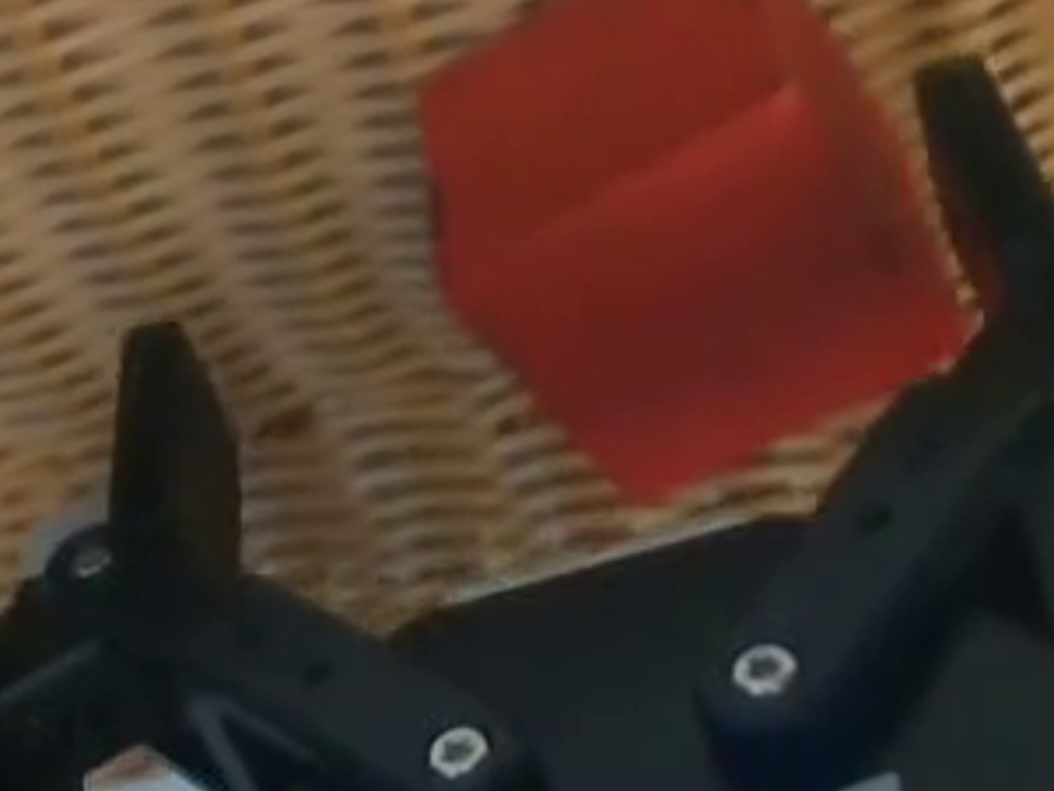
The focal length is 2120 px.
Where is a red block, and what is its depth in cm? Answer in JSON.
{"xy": [688, 243], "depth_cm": 26.3}
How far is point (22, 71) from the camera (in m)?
0.305
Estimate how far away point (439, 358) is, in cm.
34.6
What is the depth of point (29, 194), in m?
0.319
